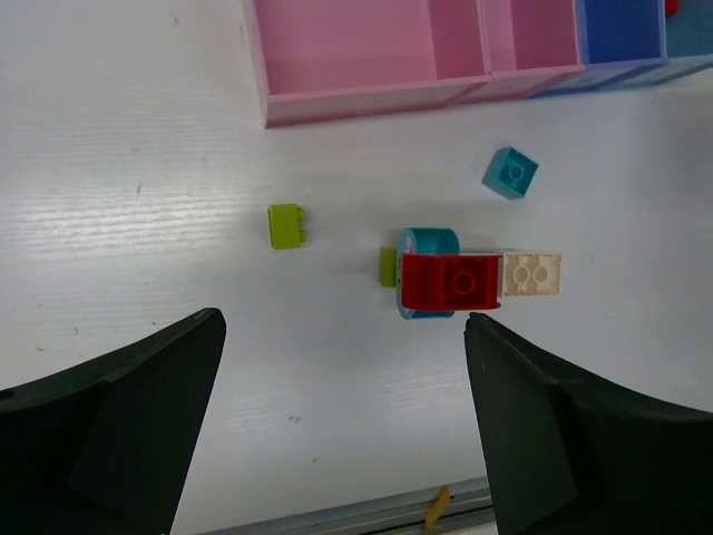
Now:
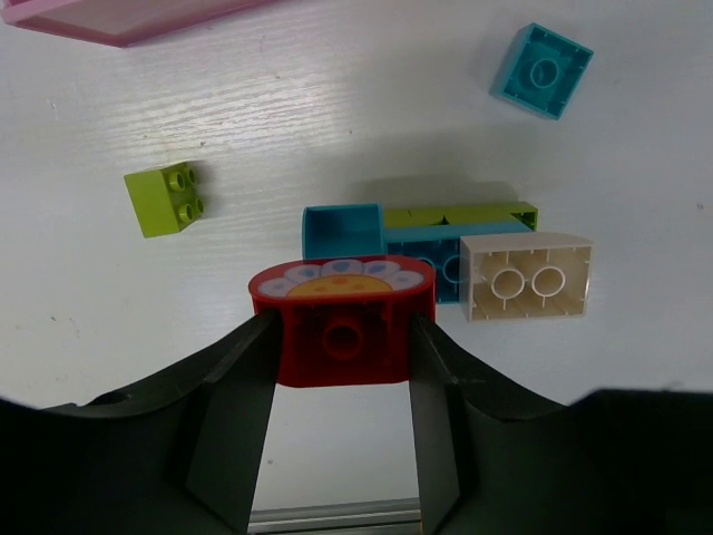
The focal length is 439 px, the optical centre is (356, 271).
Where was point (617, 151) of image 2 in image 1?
[548, 222]
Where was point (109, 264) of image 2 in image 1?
[217, 276]
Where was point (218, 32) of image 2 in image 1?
[330, 127]
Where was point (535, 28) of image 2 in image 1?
[511, 148]
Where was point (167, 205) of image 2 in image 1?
[296, 226]
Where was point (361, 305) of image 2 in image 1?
[473, 263]
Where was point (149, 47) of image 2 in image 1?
[284, 129]
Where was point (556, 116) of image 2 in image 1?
[522, 196]
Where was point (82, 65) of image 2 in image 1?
[235, 134]
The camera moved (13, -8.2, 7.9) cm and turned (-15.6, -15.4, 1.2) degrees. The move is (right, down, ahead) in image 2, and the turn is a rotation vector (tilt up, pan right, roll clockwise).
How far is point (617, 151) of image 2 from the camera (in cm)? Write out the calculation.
In image 1: (548, 222)
Lens distortion: small
With the camera's turn undone = (548, 222) rotated by (15.6, 15.4, -1.2) degrees = (735, 64)
Disparity in x = 735 - 617 = 118 px
Pixels from centre = 735 - 356 = 379 px
Depth = (focal length * move right - pixels from centre * move ahead) / disparity = (439 * 13 - 379 * 7.9) / 118 = (5707 - 2994.1) / 118 = 2712.9 / 118 = 23.0 cm
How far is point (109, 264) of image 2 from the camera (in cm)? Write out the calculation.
In image 1: (217, 276)
Lens distortion: small
With the camera's turn undone = (217, 276) rotated by (15.6, 15.4, -1.2) degrees = (336, 157)
Disparity in x = 336 - 109 = 227 px
Pixels from centre = 336 - 356 = -20 px
Depth = (focal length * move right - pixels from centre * move ahead) / disparity = (439 * 13 - (-20) * 7.9) / 227 = (5707 - (-158)) / 227 = 5865 / 227 = 25.8 cm
